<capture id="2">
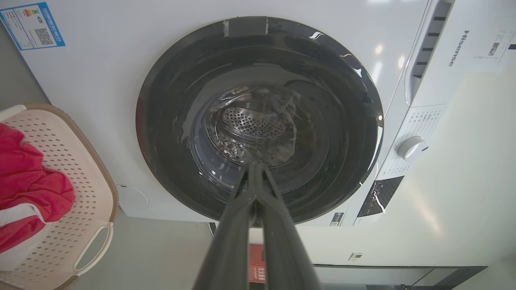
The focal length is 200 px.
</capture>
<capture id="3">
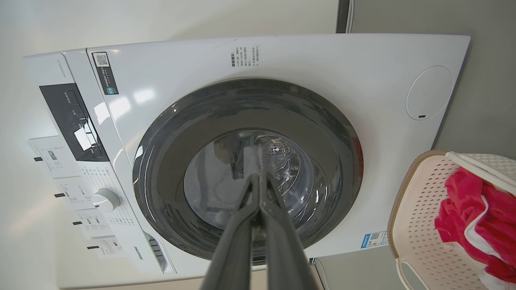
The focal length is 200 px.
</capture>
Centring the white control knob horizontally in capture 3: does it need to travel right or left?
right
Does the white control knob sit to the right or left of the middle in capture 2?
right
